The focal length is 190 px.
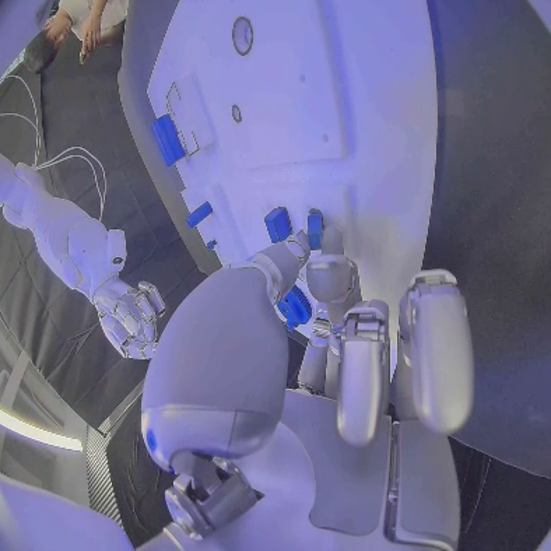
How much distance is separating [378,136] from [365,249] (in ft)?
0.21

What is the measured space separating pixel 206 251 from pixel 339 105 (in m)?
0.46

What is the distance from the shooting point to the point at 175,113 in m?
0.18

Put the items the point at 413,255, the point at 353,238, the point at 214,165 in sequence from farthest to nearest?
the point at 214,165 → the point at 353,238 → the point at 413,255

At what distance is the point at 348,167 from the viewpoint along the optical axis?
0.335ft

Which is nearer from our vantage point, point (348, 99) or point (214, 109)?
point (348, 99)

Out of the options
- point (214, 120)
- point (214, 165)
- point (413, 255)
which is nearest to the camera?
point (413, 255)

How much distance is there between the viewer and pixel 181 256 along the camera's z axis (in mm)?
1230

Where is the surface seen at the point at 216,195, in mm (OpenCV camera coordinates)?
(-78, -84, 235)

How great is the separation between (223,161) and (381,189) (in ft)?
0.55

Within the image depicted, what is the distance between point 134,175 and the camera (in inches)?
33.03

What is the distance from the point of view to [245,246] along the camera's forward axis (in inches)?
10.78

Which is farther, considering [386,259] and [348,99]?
[386,259]

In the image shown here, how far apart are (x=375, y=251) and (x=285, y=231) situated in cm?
7.4

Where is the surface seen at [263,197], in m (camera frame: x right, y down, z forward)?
(-0.012, -0.059, 0.177)

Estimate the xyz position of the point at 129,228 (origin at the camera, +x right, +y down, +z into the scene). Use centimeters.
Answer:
(-81.8, -21.4, 88.8)

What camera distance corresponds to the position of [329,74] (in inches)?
2.93

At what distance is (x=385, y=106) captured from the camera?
6.9 centimetres

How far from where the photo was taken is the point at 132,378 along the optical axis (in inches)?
40.00

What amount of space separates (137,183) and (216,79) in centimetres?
105.4

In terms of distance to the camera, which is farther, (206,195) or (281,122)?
(206,195)

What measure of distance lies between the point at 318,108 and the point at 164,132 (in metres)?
0.24

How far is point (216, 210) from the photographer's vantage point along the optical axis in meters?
0.25
